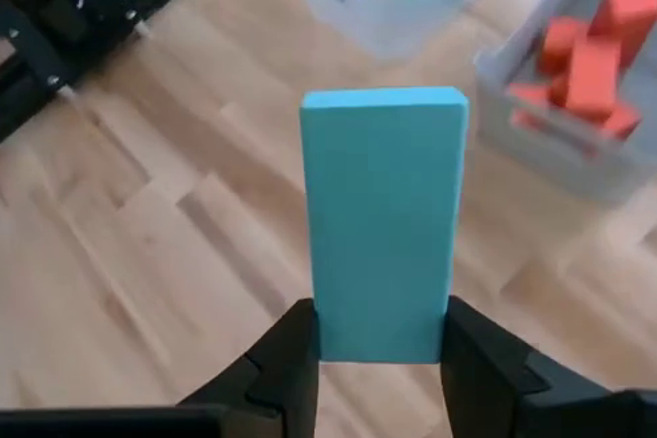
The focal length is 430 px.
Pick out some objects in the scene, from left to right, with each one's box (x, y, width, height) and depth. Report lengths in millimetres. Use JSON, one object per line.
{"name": "red block", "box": [508, 83, 41, 46], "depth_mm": 324}
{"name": "red block", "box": [538, 17, 51, 58], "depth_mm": 332}
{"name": "red block", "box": [550, 39, 71, 83], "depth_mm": 297}
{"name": "red block", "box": [599, 100, 42, 41], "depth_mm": 299}

